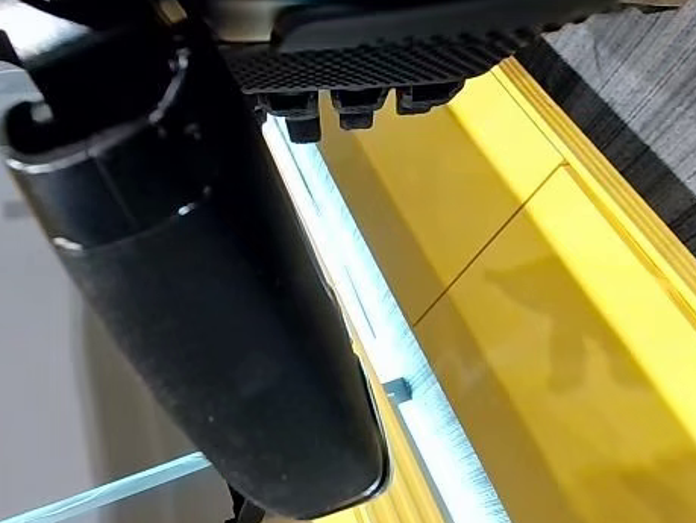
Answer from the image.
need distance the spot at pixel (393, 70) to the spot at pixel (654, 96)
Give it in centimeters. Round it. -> 75 centimetres
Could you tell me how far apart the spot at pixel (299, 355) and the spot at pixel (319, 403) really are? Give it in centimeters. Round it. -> 1 centimetre
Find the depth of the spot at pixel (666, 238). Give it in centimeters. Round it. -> 53 centimetres
